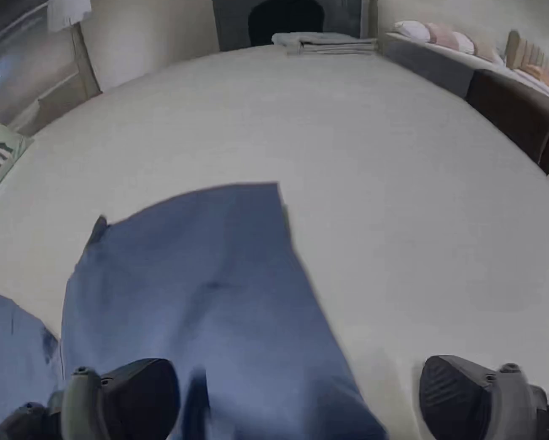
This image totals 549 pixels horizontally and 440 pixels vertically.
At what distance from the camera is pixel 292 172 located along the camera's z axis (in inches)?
8.41

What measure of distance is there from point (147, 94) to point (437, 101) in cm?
65.7

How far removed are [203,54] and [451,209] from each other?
8.650 feet

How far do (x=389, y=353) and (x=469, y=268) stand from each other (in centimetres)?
9.1

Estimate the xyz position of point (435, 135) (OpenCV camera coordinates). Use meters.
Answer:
(0.204, -0.117, 0.254)

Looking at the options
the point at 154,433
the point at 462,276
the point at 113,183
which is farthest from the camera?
the point at 113,183

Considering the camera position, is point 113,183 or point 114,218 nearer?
point 114,218

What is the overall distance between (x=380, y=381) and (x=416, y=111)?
0.37m

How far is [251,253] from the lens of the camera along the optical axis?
0.15 metres

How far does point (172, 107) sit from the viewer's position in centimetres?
39.3

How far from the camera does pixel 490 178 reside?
0.637 feet

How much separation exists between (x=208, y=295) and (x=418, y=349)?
12.7 cm

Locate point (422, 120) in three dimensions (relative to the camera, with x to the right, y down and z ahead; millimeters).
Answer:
(204, -148, 281)

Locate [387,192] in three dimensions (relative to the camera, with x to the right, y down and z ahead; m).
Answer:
(0.095, -0.025, 0.187)

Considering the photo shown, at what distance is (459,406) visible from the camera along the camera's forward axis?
0.05 meters

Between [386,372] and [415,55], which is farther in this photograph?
[415,55]

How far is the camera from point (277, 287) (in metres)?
0.14

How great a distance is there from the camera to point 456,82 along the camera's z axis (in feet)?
3.59

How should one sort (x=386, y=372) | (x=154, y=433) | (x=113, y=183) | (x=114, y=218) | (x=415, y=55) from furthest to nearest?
(x=415, y=55)
(x=113, y=183)
(x=114, y=218)
(x=386, y=372)
(x=154, y=433)

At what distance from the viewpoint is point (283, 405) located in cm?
9.1

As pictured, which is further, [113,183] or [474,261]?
[113,183]

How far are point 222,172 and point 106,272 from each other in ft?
0.45

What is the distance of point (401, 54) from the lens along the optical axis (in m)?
1.62
